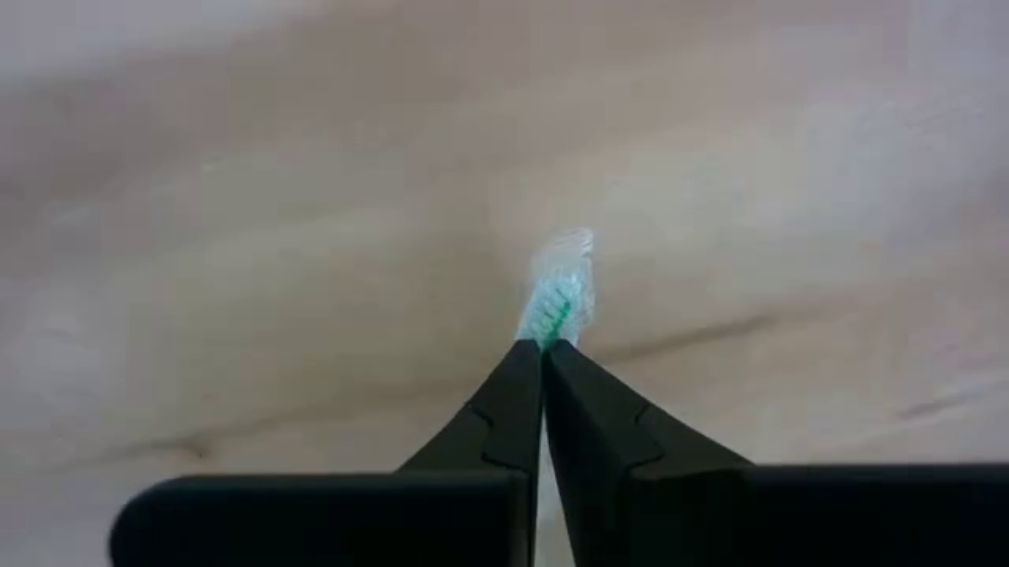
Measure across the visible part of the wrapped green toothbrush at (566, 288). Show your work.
Real size ≈ 1.6 cm
Edge pixels: (530, 280), (595, 295)
Apparent size = √((595 − 530)² + (295 − 280)²) = 67 px
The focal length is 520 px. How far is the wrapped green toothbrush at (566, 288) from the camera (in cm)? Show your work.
Distance from the camera = focal length × real size ÷ apparent size = 520 × 1.6 ÷ 67 = 12.4 cm
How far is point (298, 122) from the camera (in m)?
0.113
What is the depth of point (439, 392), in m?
0.125
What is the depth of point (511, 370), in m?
0.090
